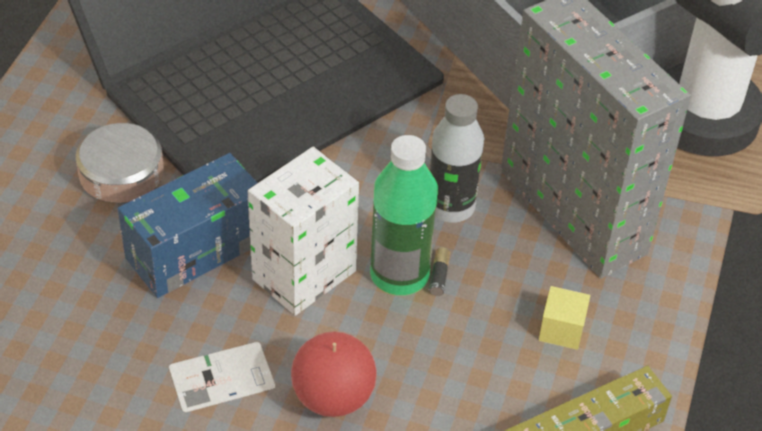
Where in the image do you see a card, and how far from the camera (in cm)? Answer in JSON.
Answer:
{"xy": [221, 376], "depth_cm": 134.0}

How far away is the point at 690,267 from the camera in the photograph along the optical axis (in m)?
1.446

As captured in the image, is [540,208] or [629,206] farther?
[540,208]

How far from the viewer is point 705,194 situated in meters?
1.509

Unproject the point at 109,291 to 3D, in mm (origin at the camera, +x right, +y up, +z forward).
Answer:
(-258, -72, 1401)

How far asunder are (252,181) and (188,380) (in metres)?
0.199

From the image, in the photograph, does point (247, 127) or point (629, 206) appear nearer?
point (629, 206)

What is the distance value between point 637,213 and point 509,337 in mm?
167

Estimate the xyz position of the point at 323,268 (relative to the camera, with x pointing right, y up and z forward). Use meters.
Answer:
(-0.053, -0.050, 1.377)

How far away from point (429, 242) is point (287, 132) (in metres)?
0.241

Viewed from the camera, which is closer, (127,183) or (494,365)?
(494,365)

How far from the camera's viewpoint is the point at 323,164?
1343 millimetres

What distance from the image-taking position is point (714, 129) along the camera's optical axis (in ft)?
4.992

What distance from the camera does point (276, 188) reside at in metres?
1.322

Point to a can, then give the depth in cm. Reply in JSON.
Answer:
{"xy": [119, 162], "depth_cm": 146.3}

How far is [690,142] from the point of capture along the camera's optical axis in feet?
5.024

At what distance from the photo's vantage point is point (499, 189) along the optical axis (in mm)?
1505

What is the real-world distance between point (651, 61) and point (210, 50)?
1.706 feet

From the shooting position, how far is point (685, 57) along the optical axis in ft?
5.265
